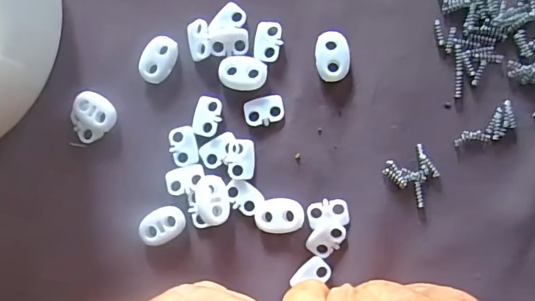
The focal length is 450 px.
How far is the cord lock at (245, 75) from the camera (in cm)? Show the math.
Edge pixels: (218, 73), (267, 73)
Real span ≈ 2.3 cm
Span in the image = 267 - 218 = 49 px
Depth = focal length * real span / span in the image = 450 * 2.3 / 49 = 21.1 cm
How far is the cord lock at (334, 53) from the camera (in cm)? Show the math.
Edge pixels: (332, 31), (332, 82)
Real span ≈ 2.4 cm
Span in the image = 82 - 31 = 51 px
Depth = focal length * real span / span in the image = 450 * 2.4 / 51 = 21.2 cm
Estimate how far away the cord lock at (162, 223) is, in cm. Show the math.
Edge pixels: (140, 237), (183, 213)
Real span ≈ 2.3 cm
Span in the image = sqrt((183 - 140)^2 + (237 - 213)^2) = 49 px
Depth = focal length * real span / span in the image = 450 * 2.3 / 49 = 21.1 cm
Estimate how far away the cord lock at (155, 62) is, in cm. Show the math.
Edge pixels: (169, 37), (146, 81)
Real span ≈ 2.4 cm
Span in the image = sqrt((169 - 146)^2 + (81 - 37)^2) = 50 px
Depth = focal length * real span / span in the image = 450 * 2.4 / 50 = 21.6 cm
